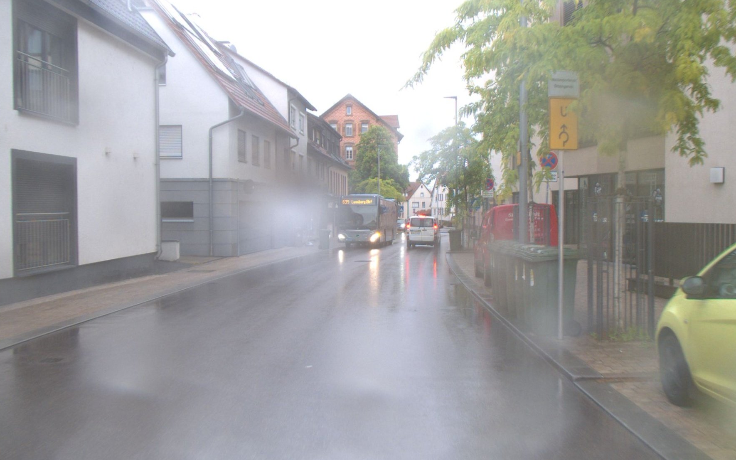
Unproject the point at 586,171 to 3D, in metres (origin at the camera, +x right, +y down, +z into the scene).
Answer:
(7.39, -1.89, 22.60)

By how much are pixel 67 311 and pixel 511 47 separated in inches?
328

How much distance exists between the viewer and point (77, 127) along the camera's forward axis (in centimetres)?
1427

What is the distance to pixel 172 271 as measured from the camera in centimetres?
2056

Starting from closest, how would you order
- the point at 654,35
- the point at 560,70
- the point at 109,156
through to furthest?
the point at 654,35, the point at 560,70, the point at 109,156

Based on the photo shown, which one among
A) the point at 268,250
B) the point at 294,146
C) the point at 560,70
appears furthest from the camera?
the point at 294,146

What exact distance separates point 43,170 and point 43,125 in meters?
0.98

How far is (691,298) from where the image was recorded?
555cm

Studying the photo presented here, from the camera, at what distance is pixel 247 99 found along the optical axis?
2915 centimetres

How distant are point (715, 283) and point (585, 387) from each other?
172 cm

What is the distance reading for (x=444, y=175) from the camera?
35066mm

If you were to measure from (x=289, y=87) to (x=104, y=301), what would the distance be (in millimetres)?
26910

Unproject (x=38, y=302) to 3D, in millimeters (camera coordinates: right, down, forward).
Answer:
(-6084, 1272, 12440)

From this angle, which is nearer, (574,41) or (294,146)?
(574,41)

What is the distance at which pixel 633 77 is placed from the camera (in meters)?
7.60

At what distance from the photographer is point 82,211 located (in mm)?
14520

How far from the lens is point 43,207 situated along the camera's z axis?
43.9 ft

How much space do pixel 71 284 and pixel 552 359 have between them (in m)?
10.4

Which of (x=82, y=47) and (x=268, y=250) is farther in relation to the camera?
(x=268, y=250)

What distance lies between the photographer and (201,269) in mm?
21241

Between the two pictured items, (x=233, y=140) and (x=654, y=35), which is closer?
(x=654, y=35)

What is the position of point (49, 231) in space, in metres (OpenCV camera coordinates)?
(-6.38, 0.03, 13.47)

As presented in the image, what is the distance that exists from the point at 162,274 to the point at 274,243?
14.6 meters
